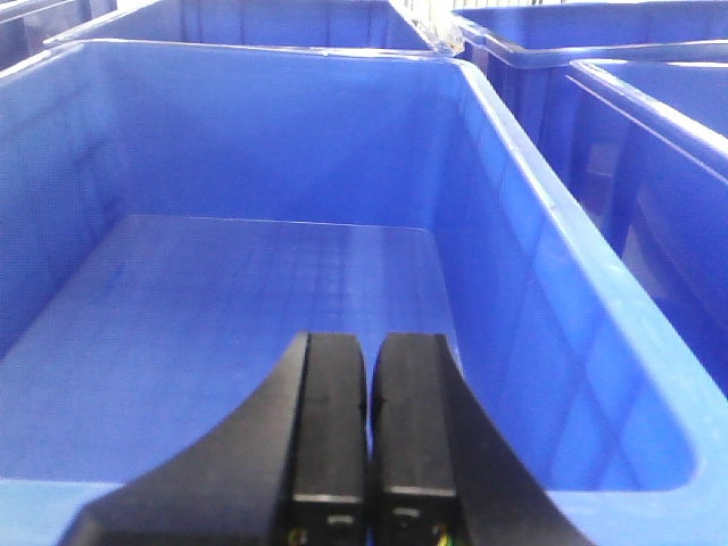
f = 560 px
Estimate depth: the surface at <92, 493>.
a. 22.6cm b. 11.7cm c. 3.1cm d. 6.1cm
b
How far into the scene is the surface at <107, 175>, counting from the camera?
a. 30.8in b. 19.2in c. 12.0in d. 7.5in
b
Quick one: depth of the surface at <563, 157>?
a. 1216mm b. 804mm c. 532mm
c
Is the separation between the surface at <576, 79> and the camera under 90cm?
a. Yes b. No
a
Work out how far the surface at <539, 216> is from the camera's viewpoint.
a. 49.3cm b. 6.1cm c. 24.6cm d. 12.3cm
c
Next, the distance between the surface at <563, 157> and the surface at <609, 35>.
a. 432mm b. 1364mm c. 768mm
a
